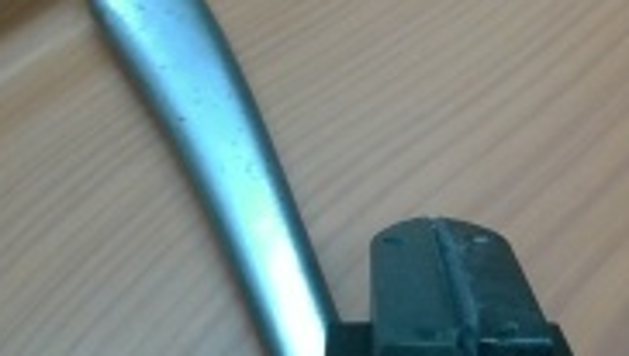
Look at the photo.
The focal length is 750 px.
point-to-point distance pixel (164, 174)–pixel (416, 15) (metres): 0.055
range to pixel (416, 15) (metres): 0.142
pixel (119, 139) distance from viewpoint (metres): 0.126
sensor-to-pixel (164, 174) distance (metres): 0.123
